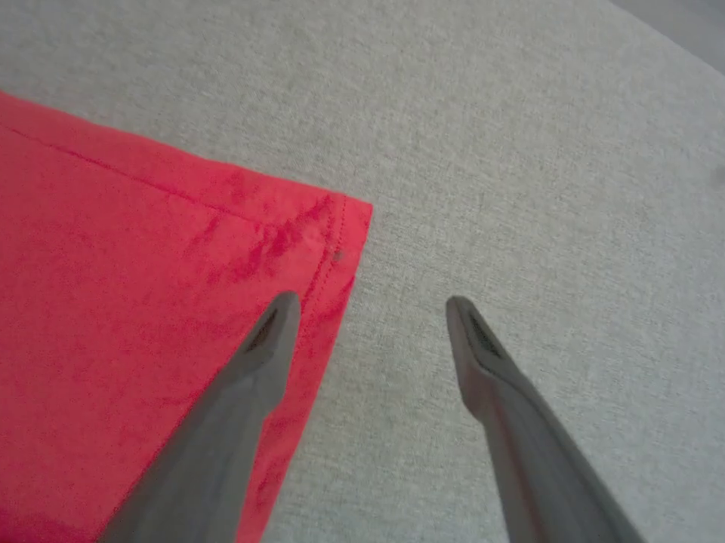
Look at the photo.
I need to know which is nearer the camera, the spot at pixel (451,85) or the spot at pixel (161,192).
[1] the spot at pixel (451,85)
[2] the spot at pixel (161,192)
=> 2
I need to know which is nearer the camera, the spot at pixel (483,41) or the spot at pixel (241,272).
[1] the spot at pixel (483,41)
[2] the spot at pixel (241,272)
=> 2
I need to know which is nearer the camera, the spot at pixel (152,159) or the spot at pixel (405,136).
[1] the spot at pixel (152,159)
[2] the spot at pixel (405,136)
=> 1
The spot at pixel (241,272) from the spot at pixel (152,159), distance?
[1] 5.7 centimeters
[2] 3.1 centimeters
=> 1
